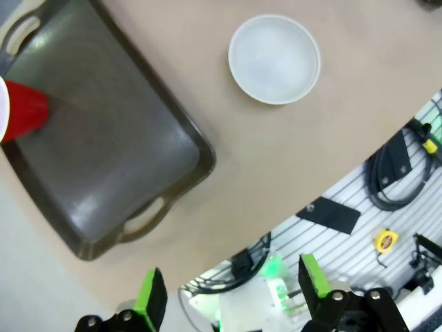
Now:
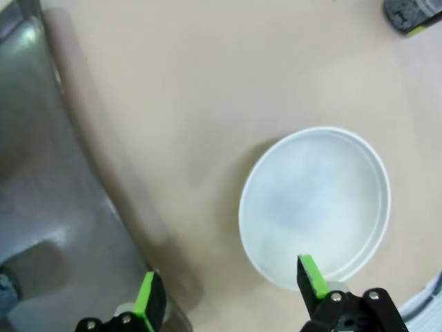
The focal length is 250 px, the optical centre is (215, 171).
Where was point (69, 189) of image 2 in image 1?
[121, 84]
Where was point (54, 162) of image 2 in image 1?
[110, 71]
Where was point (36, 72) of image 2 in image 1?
[90, 24]
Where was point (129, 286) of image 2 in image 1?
[164, 139]
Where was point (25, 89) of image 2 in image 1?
[83, 36]
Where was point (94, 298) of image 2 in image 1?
[140, 157]
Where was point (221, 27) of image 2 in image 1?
out of view
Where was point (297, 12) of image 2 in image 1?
out of view
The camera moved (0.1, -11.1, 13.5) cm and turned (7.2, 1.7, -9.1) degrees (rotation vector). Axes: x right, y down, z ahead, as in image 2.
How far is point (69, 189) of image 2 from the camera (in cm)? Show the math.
Match in image 1: (121, 84)
Lens distortion: too large to triangulate
Depth by eye ≈ 17.9 cm
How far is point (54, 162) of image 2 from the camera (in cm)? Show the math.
Match in image 1: (110, 71)
Lens distortion: too large to triangulate
Depth by eye ≈ 17.7 cm
